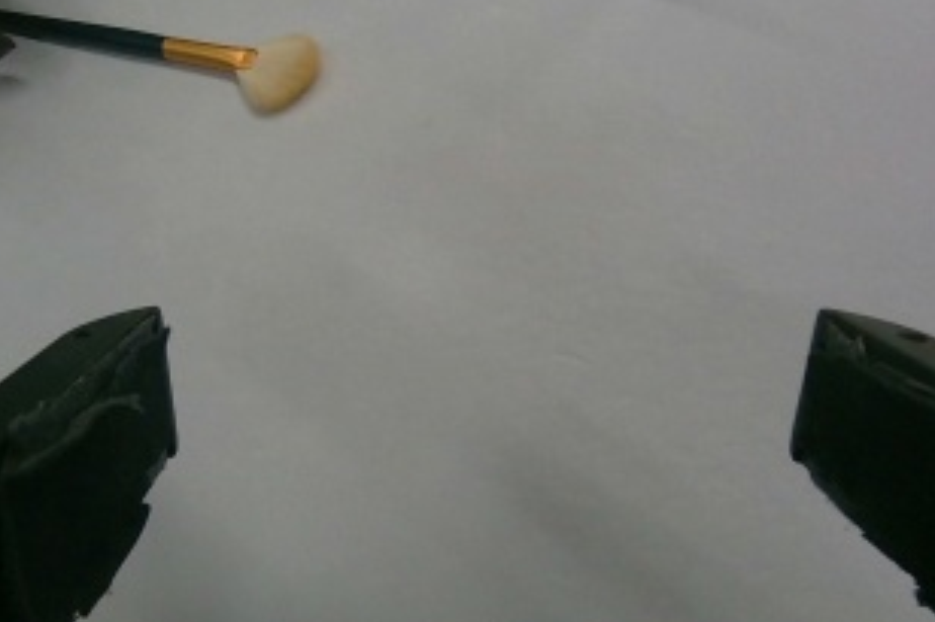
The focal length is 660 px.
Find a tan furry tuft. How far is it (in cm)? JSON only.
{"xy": [283, 74], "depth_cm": 21.9}
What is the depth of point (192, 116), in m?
0.22
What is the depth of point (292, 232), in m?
0.19
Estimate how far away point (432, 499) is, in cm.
15.6
